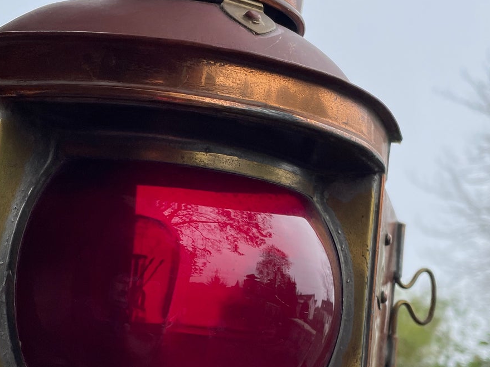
Operator: So how far away from us is the copper ship lantern in this picture?
Robot: 296 mm
Operator: Looking at this photo, what's the depth of pixel <81, 53>?
Robot: 292 mm
Operator: Give me the depth of pixel <255, 303>.
Robot: 301 mm
Operator: How far away does the red lens glass sit from the point where this was shot?
Robot: 296 mm
Operator: Find the distance between pixel <186, 192> and the camera.
Robot: 303 mm
Operator: what is distance of pixel <179, 61> to the camera
Robot: 292 mm
